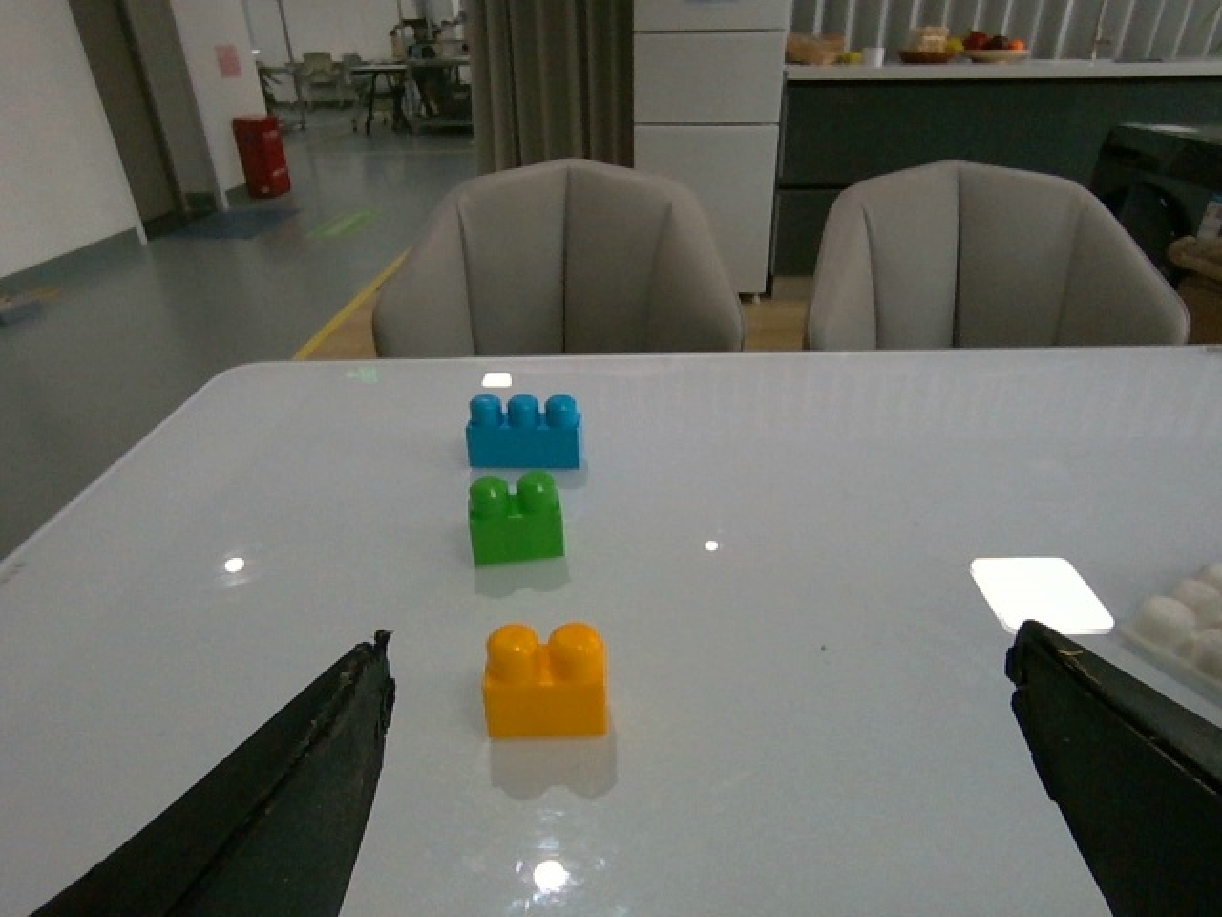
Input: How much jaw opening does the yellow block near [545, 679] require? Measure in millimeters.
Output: 62mm
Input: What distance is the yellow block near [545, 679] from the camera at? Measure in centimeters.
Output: 38.3cm
